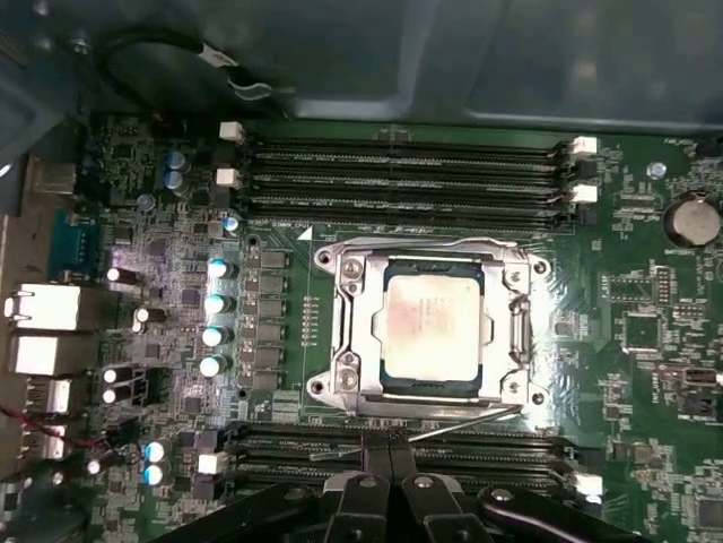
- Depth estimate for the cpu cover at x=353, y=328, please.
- 189 millimetres from the camera.
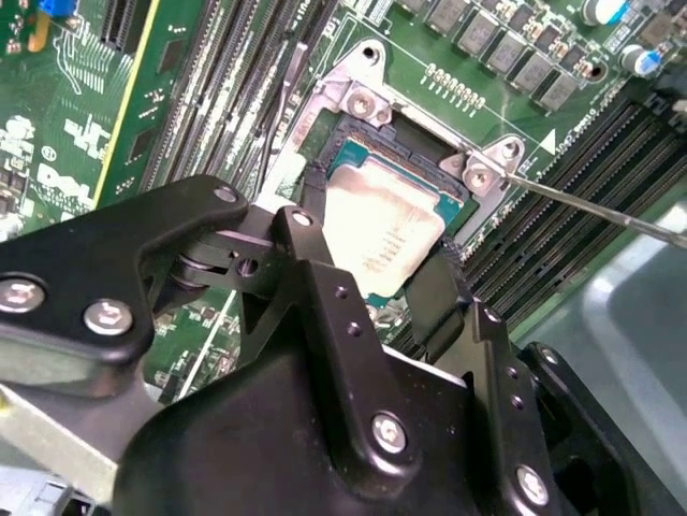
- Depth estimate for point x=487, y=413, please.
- 80 millimetres from the camera.
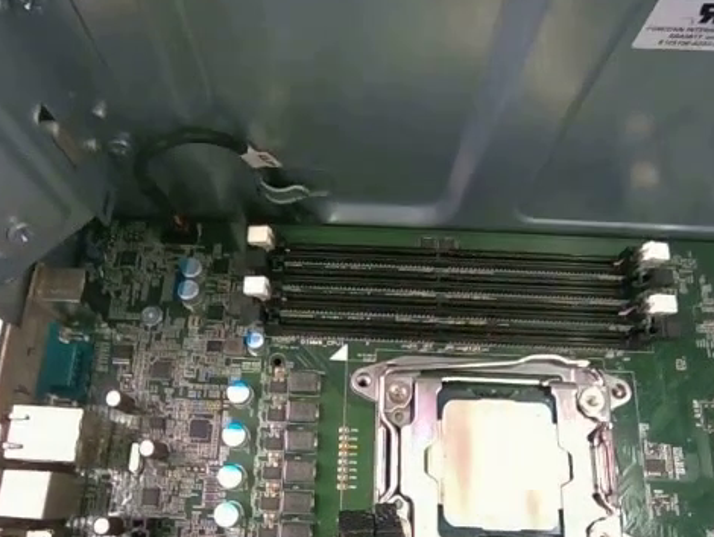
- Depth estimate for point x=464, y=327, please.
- 227 millimetres from the camera.
